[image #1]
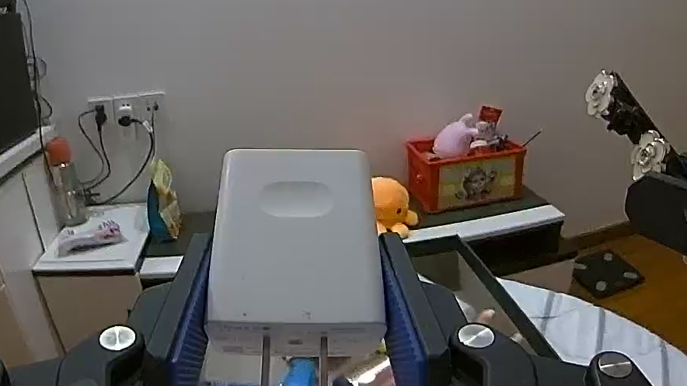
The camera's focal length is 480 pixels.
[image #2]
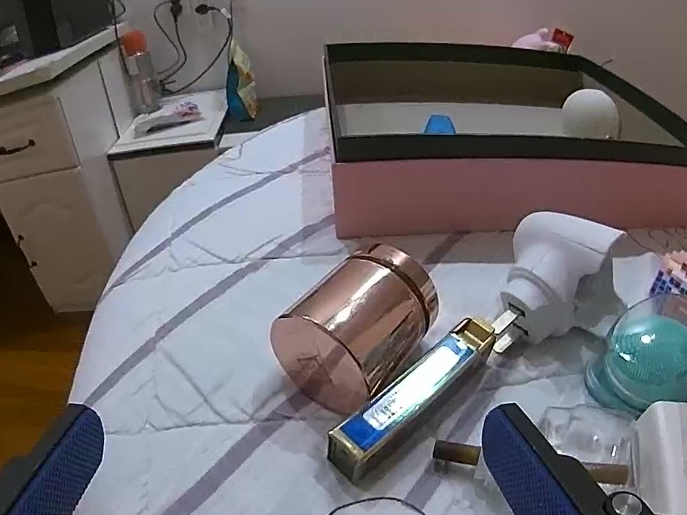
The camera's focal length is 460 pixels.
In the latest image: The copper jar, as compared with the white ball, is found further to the left in the image.
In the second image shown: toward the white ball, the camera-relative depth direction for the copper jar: farther
